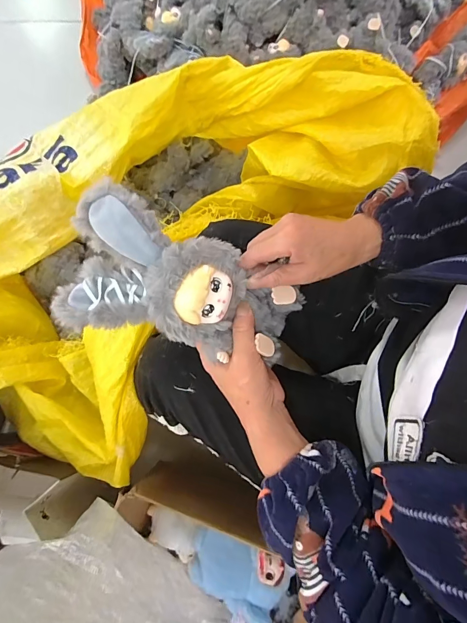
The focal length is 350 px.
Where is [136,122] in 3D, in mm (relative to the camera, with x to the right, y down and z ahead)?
(-163, -316, 577)

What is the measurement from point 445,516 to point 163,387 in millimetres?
263

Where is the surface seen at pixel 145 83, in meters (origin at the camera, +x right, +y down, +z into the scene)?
(-0.153, -0.397, 0.601)

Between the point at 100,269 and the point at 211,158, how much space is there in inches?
21.39

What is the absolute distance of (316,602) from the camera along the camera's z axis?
0.907ft

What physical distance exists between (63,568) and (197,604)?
0.495 feet

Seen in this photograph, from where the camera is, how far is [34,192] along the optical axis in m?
0.577

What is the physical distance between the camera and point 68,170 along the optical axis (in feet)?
2.031

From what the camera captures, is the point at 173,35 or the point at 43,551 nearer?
the point at 43,551

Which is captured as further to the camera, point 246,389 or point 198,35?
point 198,35

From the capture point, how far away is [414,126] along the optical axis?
428 mm

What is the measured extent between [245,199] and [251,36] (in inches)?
18.58

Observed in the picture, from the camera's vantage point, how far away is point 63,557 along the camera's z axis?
1.235ft

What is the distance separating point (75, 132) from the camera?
2.087 ft

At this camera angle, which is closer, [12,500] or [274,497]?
[274,497]

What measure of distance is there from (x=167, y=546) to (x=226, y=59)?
0.894m

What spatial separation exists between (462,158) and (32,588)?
4.694 ft

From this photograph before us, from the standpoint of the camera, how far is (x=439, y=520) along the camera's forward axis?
19.6 cm

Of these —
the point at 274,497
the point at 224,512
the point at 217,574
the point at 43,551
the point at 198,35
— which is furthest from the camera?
the point at 198,35

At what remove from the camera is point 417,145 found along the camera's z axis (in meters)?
0.431

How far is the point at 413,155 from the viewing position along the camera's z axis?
0.441 meters

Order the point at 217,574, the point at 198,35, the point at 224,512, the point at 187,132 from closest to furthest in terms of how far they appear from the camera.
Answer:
the point at 224,512 < the point at 217,574 < the point at 187,132 < the point at 198,35

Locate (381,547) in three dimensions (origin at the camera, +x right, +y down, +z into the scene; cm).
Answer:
(11.7, 18.7, 27.4)
